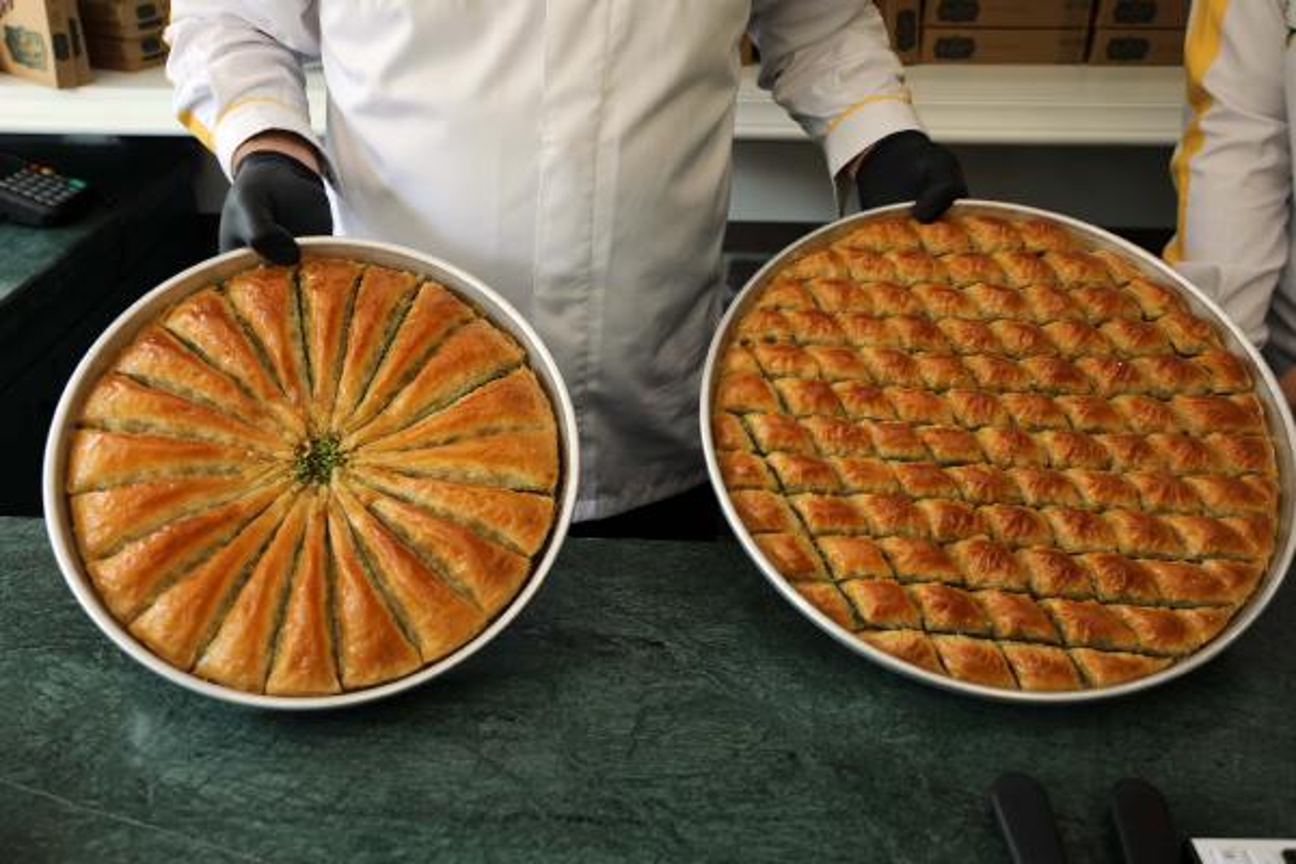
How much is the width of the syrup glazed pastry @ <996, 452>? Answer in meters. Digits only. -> 0.44
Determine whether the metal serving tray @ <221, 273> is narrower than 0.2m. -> nope
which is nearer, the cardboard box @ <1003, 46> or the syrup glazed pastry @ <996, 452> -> syrup glazed pastry
